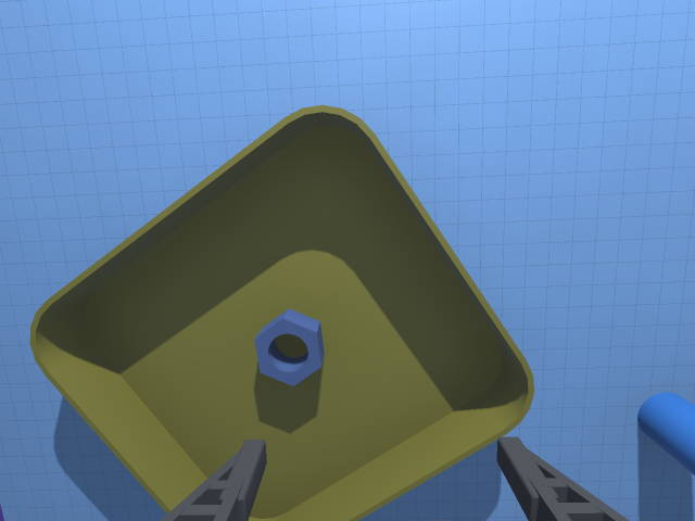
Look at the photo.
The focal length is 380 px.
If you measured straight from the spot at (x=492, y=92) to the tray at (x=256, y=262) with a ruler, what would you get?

It comes to 17.6 centimetres.

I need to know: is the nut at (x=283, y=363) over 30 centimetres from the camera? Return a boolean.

False

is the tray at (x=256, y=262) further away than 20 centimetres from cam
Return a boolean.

True

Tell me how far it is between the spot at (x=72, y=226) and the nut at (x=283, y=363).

Straight line: 16.3 centimetres.

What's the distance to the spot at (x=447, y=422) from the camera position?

It's roughly 25.3 centimetres from the lens.

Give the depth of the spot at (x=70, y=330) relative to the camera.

The camera is 24.3 centimetres from the spot at (x=70, y=330).

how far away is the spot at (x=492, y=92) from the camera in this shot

About 22.6 centimetres from the camera.

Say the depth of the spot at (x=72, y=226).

Approximately 24.8 centimetres.

